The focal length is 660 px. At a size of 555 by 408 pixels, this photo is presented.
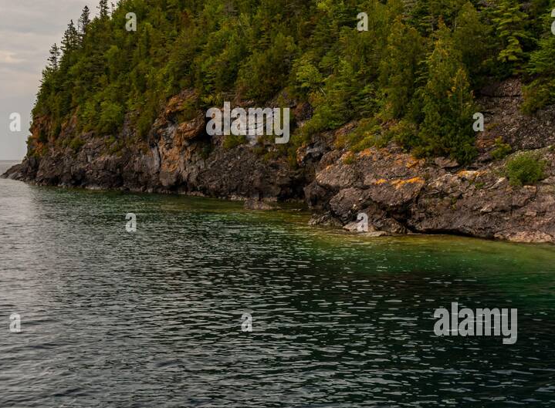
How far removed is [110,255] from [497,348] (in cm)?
3746

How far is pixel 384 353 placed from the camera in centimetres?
2951

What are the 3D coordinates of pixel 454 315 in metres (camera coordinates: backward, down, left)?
(-35.15, 5.77, -9.16)

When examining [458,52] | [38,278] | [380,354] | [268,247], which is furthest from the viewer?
[458,52]

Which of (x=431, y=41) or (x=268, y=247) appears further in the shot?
(x=431, y=41)

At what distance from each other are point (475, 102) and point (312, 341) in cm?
4863

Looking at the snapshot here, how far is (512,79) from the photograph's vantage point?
243 ft

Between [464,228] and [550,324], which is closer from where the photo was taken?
[550,324]

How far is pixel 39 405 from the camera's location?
23.6 m

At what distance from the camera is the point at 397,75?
77477 mm

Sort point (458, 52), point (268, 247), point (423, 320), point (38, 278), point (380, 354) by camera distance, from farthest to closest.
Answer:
1. point (458, 52)
2. point (268, 247)
3. point (38, 278)
4. point (423, 320)
5. point (380, 354)

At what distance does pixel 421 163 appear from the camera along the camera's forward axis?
70.1m

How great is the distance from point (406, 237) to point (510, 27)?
2897cm

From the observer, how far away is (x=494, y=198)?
62751 mm

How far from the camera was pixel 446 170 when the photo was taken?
67.9 metres

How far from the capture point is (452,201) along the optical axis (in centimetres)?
6567

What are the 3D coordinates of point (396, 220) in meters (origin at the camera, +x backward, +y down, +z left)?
(-69.41, 1.62, -12.33)

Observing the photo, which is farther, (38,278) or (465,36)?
(465,36)

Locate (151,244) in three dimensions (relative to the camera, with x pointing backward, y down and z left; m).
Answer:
(-64.18, 3.89, 12.30)

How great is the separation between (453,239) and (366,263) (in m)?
14.8

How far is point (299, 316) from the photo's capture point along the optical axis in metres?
36.1

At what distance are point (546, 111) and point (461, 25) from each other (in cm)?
1401

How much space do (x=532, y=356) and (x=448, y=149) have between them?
139 ft
